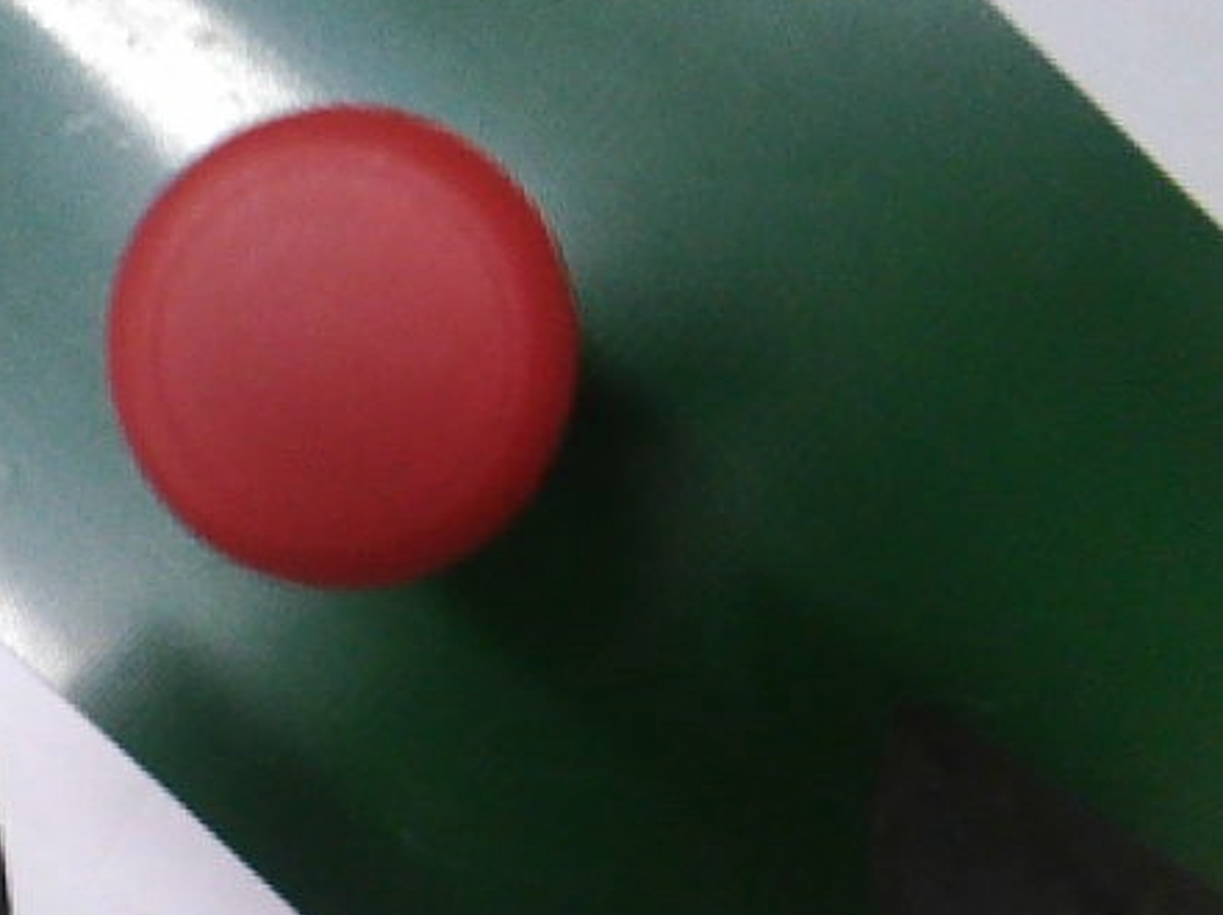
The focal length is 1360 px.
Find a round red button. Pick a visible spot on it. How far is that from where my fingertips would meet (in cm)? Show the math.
Where the fingertips would meet: at (462, 833), depth ≈ 11.7 cm
Round red button: at (345, 317), depth ≈ 9.5 cm
Ahead = object depth - fingertip depth = 9.5 - 11.7 = -2.2 cm
Right of the fingertips ≈ -0.9 cm
Down from the fingertips ≈ -4.2 cm
Distance = √(ahead² + right² + down²) = √((-2.2)² + (-0.9)² + (-4.2)²) = 4.8 cm
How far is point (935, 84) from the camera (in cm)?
17.4
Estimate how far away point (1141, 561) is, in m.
0.177
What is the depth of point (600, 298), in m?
0.179
